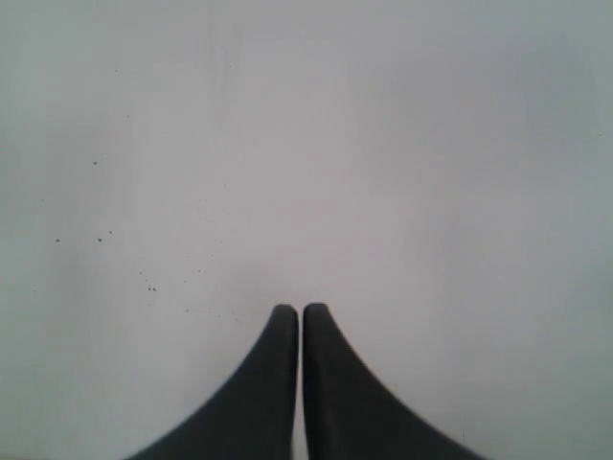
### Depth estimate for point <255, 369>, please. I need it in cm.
8.4 cm

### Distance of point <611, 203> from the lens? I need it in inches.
11.2 in

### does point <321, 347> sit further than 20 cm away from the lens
no

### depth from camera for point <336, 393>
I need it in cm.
7.7 cm

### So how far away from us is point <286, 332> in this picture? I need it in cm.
10.2 cm

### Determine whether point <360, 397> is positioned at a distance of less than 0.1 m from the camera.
yes

